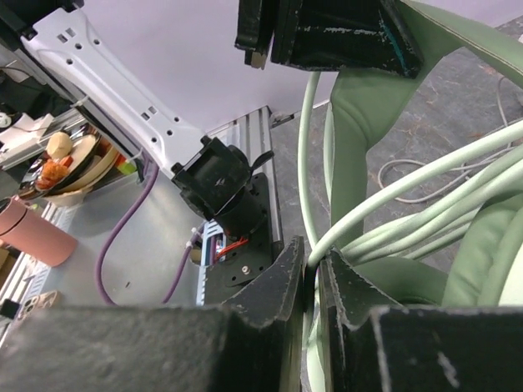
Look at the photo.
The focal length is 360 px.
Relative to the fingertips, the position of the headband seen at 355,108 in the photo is higher.
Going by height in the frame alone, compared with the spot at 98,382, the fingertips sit higher.
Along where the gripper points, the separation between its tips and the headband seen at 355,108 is 10 centimeters.
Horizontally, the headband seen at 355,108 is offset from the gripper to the right.
